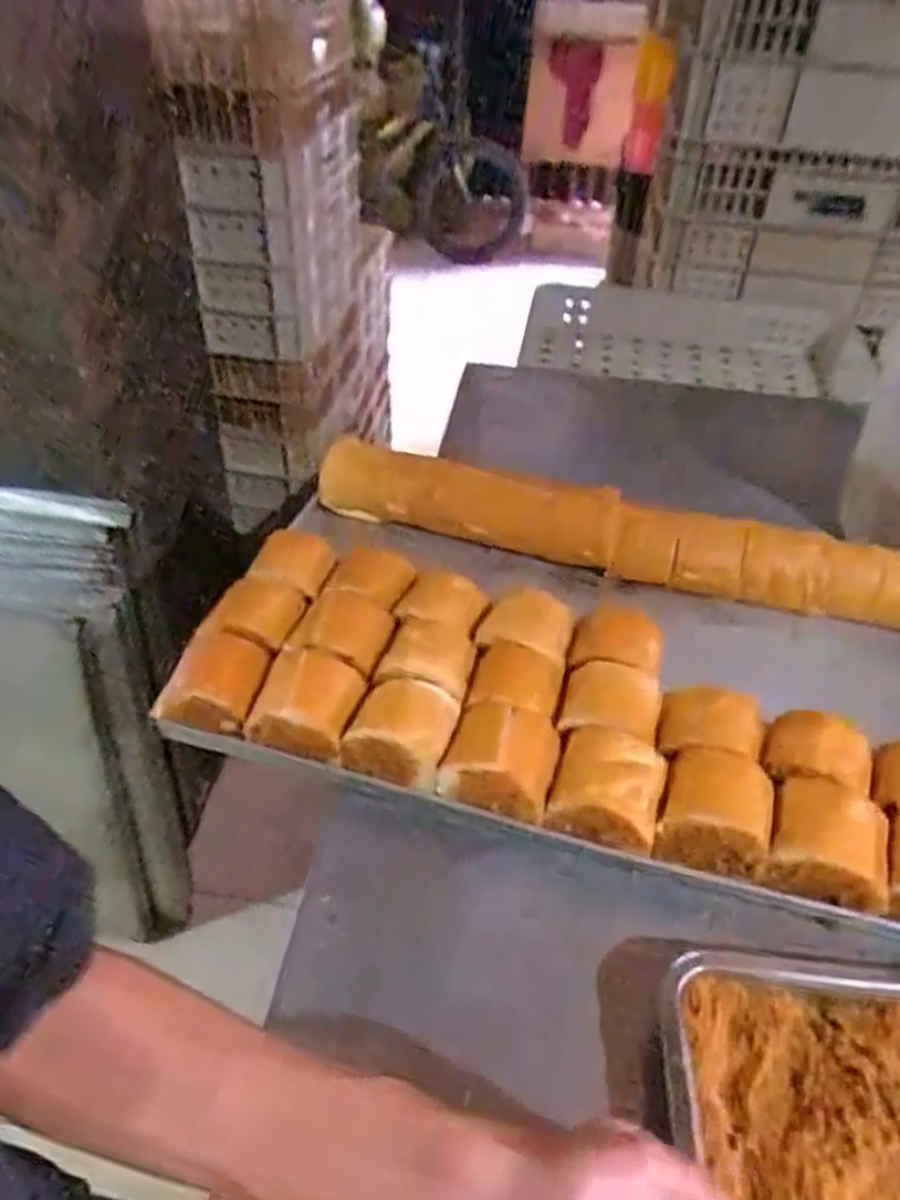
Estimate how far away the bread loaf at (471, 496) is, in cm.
94.8
